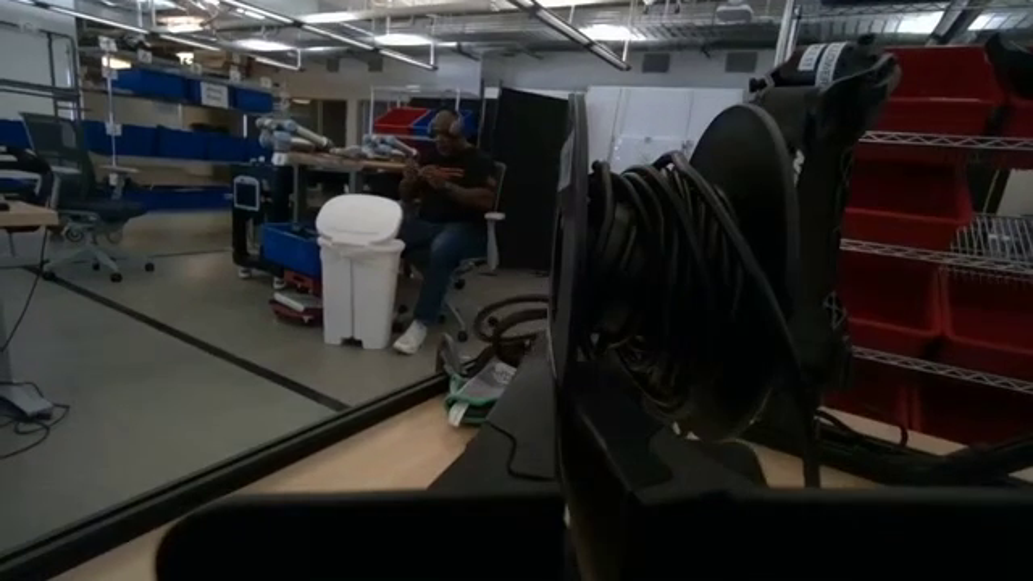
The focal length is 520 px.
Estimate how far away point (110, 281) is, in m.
3.54
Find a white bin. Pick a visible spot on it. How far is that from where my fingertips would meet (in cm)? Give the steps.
Where the fingertips would meet: pixel (568, 385), depth ≈ 11.0 cm
White bin: pixel (360, 218), depth ≈ 271.3 cm
Forward = object depth - fingertip depth = 271.3 - 11.0 = 260.3 cm
Right of the fingertips ≈ -83.7 cm
Down from the fingertips ≈ -41.4 cm
Distance = sqrt(forward^2 + right^2 + down^2) = sqrt(260.3^2 + (-83.7)^2 + (-41.4)^2) = 276.5 cm
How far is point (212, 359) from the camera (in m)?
2.52
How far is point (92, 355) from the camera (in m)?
2.40
